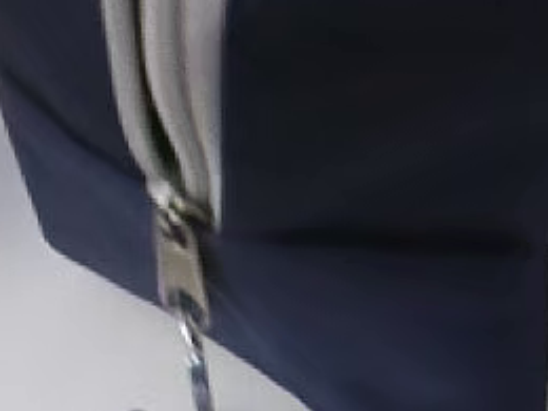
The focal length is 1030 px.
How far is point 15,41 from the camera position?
154 mm

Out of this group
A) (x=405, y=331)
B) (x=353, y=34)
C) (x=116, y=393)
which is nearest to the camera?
(x=353, y=34)

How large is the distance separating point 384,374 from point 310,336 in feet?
0.045

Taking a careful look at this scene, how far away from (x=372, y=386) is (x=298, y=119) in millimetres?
71

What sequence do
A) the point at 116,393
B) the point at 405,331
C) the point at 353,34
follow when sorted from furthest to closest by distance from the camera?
1. the point at 116,393
2. the point at 405,331
3. the point at 353,34

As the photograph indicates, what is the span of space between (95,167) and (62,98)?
16mm

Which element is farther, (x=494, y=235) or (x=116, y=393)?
(x=116, y=393)

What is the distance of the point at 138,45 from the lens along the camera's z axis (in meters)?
0.128

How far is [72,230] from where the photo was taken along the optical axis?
21.6 centimetres

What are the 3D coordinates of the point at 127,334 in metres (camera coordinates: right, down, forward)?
(-0.036, 0.032, 0.258)

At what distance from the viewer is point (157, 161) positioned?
0.478 ft

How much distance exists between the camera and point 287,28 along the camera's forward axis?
106 mm

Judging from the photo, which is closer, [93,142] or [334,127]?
[334,127]

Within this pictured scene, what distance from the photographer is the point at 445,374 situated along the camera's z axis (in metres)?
0.163

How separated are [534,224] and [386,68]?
0.039 metres

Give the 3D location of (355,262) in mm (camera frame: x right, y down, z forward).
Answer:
(12, 8, 148)

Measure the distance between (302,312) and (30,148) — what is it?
2.41 inches

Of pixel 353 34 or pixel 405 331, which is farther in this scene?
pixel 405 331

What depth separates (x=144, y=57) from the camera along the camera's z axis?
4.98 inches

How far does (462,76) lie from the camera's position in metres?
0.110

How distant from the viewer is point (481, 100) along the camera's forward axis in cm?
11.2

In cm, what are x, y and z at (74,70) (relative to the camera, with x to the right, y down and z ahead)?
(-2.7, -1.8, 14.7)
